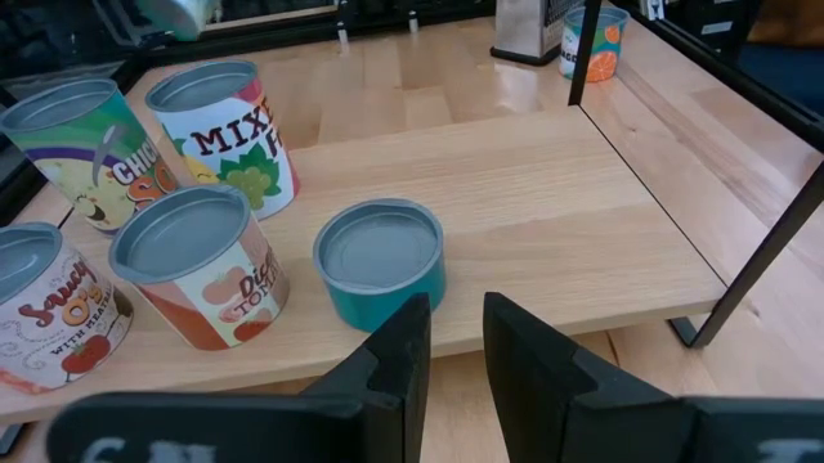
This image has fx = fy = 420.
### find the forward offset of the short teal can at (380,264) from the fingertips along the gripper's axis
0.090 meters

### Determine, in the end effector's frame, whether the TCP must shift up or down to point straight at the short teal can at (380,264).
down

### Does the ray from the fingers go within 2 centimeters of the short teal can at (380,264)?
no

